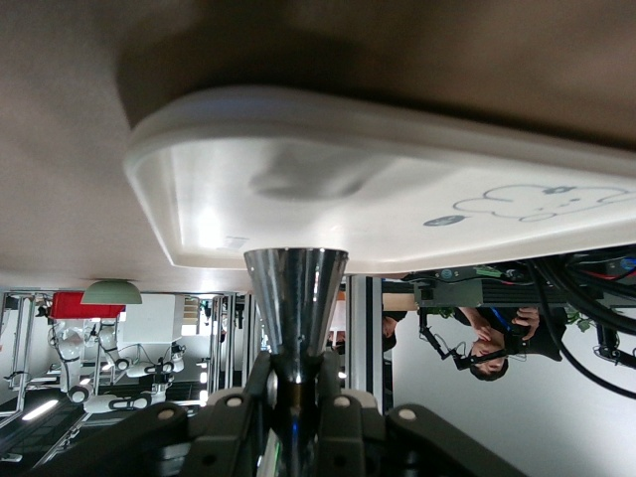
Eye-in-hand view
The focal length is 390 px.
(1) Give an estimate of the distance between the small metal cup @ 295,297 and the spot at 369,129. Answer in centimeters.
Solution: From the small metal cup @ 295,297 to the spot at 369,129 it is 7.5cm.
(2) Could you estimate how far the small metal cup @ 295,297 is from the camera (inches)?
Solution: Measured from the camera, the small metal cup @ 295,297 is 5.3in away.
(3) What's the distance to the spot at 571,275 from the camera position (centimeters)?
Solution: In this image, the depth of the spot at 571,275 is roughly 27.4cm.
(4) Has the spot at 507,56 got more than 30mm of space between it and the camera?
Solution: yes
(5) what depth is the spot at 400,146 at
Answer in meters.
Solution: Along the camera's viewing axis, the spot at 400,146 is 0.080m out.
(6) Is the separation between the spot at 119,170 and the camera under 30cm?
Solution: yes
